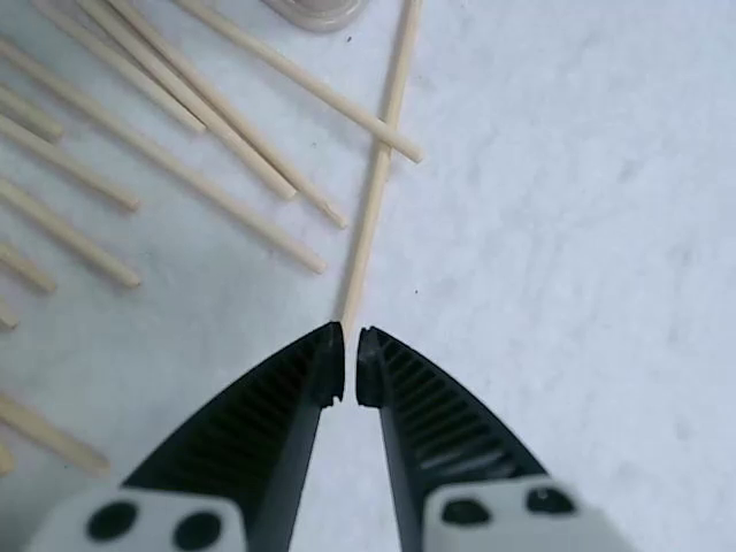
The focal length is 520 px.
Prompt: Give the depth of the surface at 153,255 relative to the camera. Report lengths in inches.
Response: 6.9

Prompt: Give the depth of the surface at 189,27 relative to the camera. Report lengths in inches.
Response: 7.5

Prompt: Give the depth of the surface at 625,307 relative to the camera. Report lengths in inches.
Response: 8.0

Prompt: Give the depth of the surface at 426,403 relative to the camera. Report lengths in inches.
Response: 4.2

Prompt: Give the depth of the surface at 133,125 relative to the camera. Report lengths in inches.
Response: 7.2

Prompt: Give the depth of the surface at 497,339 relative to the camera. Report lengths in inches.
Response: 7.5

